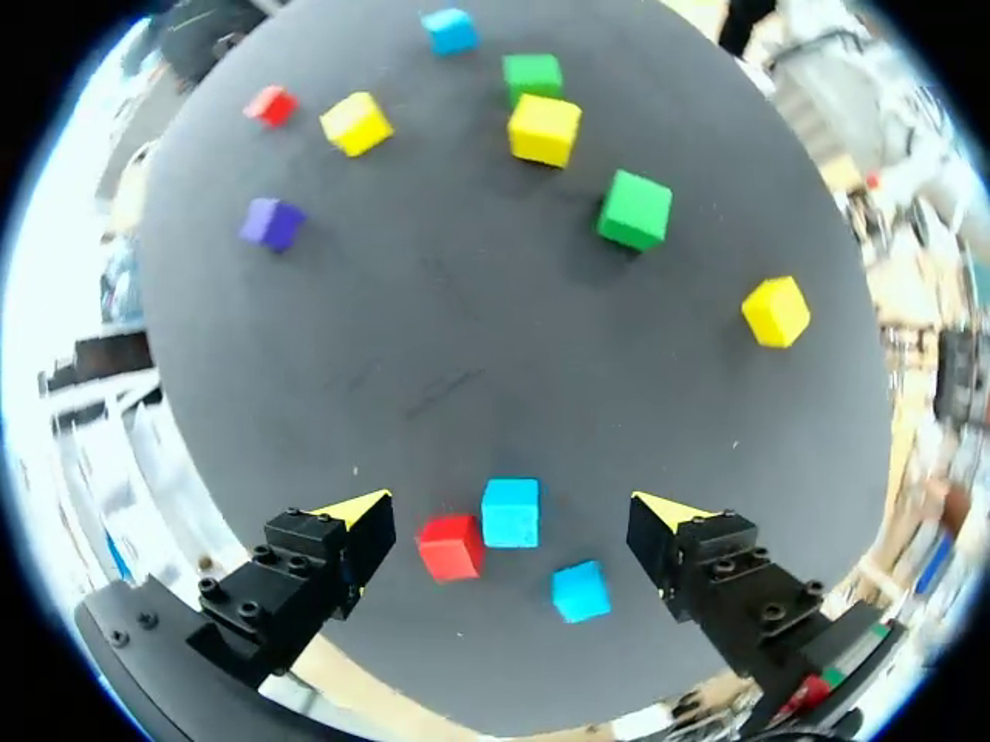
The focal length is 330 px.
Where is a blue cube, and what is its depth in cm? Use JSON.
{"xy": [511, 501], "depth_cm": 16.5}
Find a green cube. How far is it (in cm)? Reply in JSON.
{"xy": [634, 217], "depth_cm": 13.8}
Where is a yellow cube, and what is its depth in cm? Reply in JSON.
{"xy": [545, 122], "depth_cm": 13.1}
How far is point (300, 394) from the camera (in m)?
0.195
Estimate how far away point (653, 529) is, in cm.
8.2
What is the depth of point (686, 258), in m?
0.165
